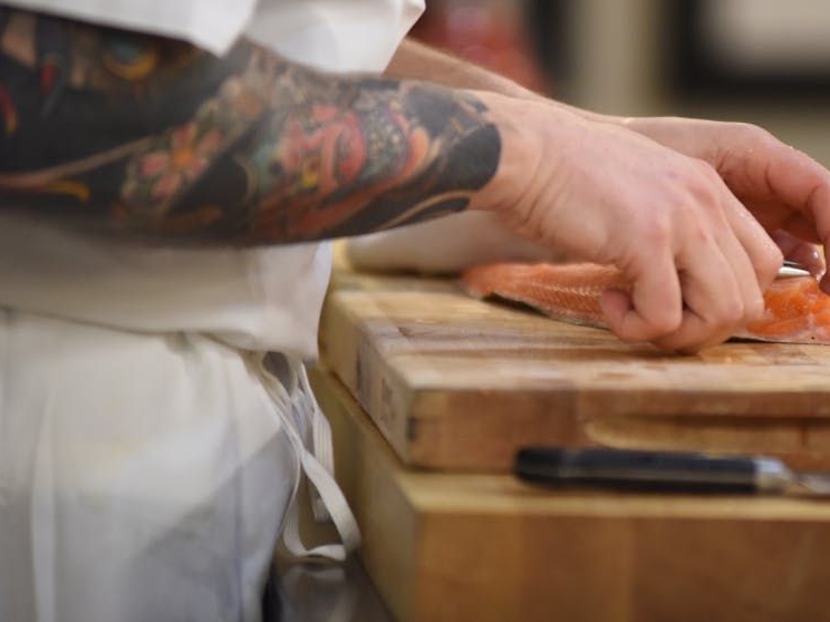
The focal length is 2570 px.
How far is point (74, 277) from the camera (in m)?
1.259
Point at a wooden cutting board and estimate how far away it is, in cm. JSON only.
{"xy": [707, 396], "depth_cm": 120.3}
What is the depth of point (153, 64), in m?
1.143
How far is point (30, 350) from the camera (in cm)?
126.0
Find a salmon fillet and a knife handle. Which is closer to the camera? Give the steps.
Salmon fillet: at (595, 279), depth ≈ 138.2 cm
Knife handle: at (643, 469), depth ≈ 116.6 cm
Depths: 116.6 < 138.2
Closer: knife handle
